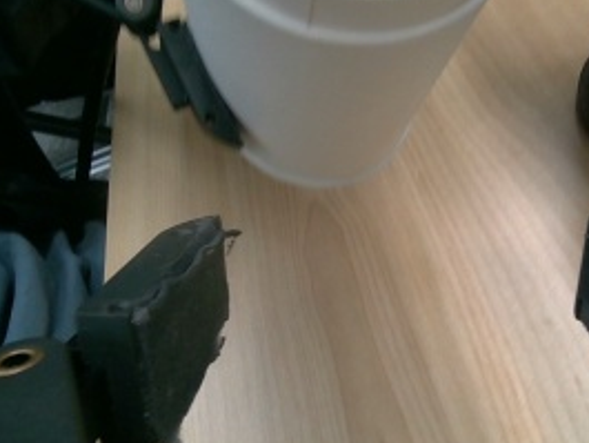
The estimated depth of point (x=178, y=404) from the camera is 3 in.
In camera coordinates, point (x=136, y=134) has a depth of 14 in.
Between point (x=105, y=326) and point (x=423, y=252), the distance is 7 in.
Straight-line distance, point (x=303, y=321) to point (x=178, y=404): 6 in.
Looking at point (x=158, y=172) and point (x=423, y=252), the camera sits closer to point (x=423, y=252).
